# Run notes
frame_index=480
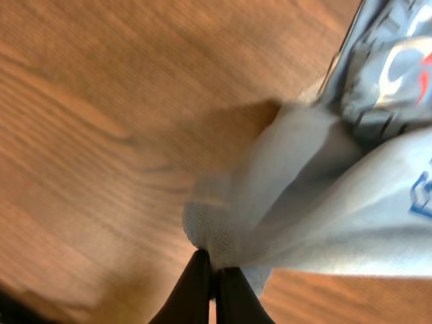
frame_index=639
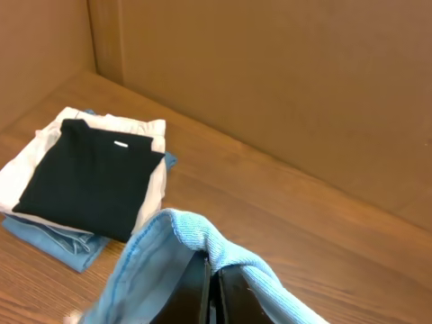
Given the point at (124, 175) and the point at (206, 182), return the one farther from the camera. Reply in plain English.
The point at (206, 182) is farther.
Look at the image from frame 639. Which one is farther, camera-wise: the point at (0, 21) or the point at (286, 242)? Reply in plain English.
The point at (286, 242), it's more distant.
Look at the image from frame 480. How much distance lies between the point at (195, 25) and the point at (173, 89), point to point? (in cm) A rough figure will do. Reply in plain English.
I get 5 cm.
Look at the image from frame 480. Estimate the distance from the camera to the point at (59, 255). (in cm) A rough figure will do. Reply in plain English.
Around 26 cm.
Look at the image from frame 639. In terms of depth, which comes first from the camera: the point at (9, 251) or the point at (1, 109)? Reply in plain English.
The point at (9, 251), I think.
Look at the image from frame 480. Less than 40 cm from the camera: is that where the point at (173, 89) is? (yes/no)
Yes
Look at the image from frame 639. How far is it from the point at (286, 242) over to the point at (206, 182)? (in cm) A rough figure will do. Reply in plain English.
About 23 cm.
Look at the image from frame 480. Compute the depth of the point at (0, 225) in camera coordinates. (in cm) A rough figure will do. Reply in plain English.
26 cm, roughly.
